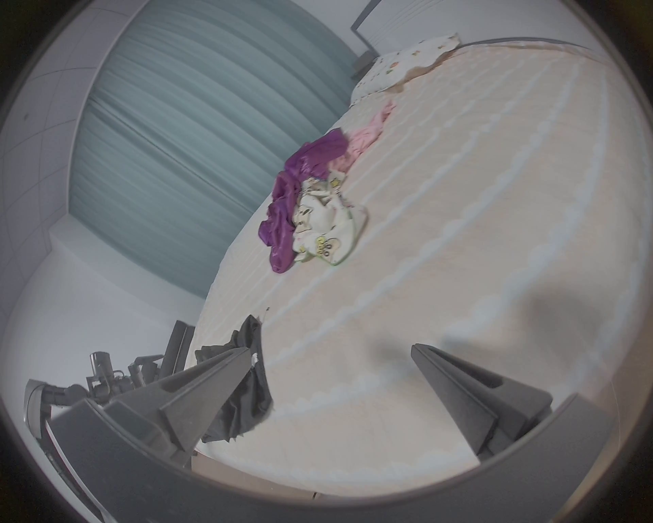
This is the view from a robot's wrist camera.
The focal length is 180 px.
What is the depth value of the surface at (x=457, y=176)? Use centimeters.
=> approx. 16.3 cm
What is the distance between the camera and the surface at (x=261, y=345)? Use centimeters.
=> approx. 28.4 cm
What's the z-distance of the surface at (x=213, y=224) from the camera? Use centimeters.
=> approx. 163.3 cm
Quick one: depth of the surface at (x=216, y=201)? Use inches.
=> approx. 58.8 in
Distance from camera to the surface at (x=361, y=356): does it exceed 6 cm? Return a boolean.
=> true
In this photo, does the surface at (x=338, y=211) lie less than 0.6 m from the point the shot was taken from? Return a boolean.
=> true
